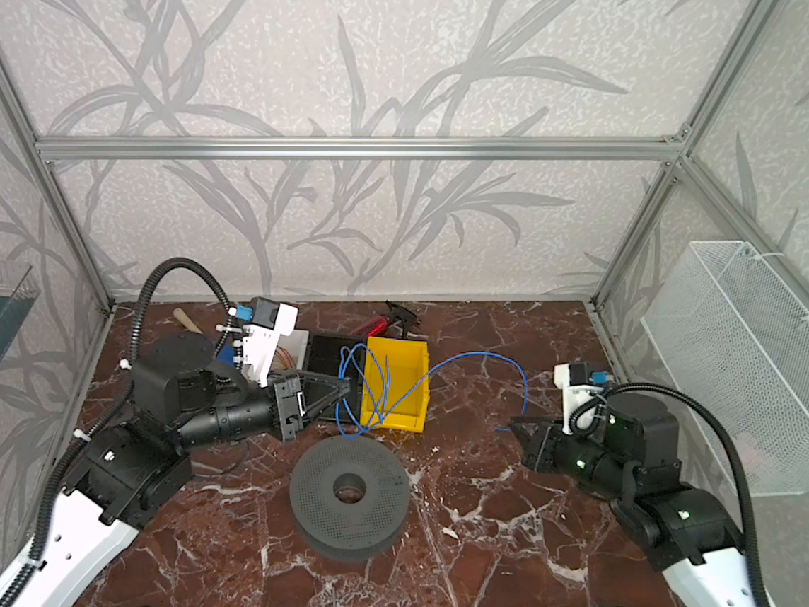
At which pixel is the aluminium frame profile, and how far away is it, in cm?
(49, 150), 95.7 cm
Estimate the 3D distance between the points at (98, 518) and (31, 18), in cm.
80.8
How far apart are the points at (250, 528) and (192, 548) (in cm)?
9.9
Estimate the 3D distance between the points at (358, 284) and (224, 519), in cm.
62.1
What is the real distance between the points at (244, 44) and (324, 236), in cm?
40.9
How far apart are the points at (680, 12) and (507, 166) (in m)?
0.337
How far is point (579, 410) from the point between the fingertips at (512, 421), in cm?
12.7
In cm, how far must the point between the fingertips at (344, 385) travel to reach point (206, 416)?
16.4
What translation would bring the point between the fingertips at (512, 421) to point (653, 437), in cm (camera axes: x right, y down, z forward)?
6.6, -1.6, -22.2
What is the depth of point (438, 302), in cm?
123.0
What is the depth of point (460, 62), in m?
0.879
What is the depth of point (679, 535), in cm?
49.1
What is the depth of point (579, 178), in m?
1.050
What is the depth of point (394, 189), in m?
1.063
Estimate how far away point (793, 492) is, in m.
0.719
